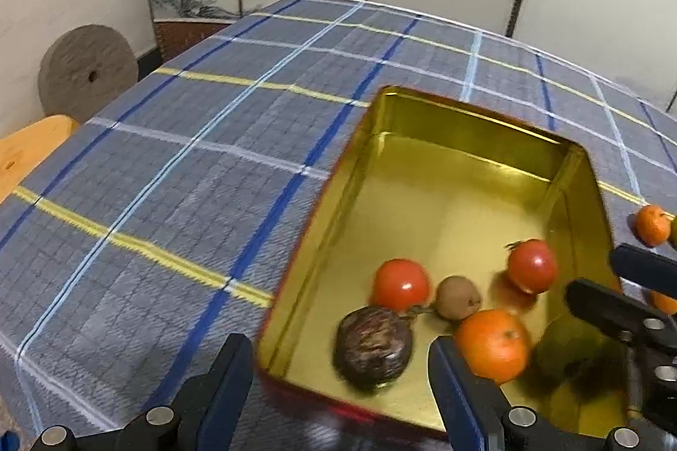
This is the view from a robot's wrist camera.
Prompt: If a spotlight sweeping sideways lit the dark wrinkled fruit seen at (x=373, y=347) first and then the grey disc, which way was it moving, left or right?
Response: left

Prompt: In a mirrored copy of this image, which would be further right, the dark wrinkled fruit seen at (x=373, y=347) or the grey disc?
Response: the grey disc

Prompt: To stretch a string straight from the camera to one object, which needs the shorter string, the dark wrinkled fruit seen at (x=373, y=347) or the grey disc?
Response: the dark wrinkled fruit

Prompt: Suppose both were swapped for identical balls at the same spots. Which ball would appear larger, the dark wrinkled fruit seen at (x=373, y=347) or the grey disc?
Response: the dark wrinkled fruit

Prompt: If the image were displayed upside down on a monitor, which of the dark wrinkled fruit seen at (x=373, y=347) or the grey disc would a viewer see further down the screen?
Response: the grey disc

